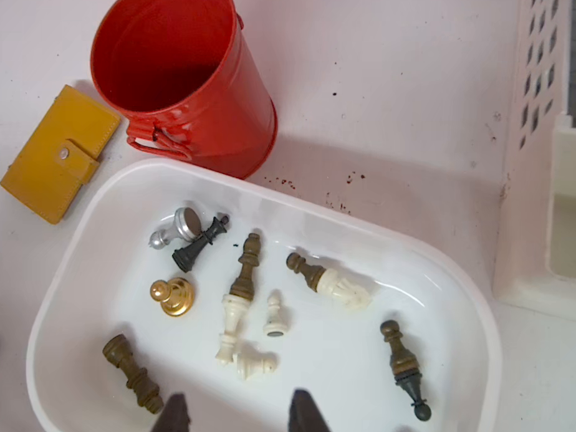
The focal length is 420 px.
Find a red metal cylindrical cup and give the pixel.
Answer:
(182, 74)

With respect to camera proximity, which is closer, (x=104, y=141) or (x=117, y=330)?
(x=117, y=330)

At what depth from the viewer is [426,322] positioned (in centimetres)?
27.5

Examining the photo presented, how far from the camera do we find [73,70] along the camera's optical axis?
1.300ft

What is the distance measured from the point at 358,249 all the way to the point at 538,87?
0.439ft

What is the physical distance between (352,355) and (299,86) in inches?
7.61

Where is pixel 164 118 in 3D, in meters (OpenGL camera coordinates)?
(-0.073, 0.053, -0.232)

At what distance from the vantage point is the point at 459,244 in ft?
0.944

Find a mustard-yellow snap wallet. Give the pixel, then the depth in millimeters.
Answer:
[60,155], 346 millimeters

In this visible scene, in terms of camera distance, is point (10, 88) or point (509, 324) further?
point (10, 88)

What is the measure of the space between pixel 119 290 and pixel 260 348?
118mm

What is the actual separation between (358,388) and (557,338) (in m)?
0.116

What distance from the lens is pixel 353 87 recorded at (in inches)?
13.07

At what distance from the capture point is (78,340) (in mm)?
291

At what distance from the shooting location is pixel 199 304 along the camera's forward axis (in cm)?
30.7

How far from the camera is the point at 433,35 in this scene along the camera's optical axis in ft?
1.084

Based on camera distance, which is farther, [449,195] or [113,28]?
[449,195]

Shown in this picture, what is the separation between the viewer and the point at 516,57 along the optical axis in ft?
1.025

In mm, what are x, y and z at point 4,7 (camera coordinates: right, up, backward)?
(-339, 231, -444)
